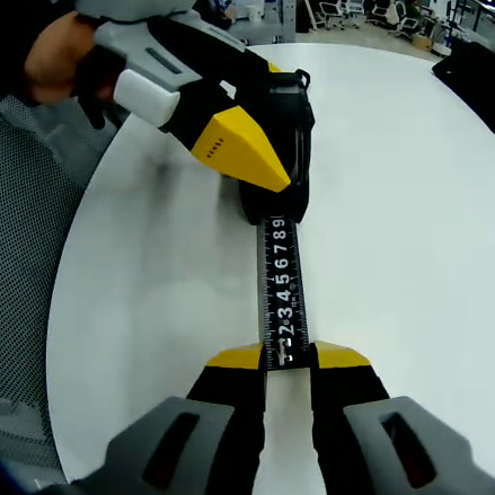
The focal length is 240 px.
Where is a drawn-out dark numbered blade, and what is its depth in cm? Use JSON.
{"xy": [285, 335], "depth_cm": 11.2}
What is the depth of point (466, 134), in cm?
22.8
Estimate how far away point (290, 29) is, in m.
0.687
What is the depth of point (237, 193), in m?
0.180
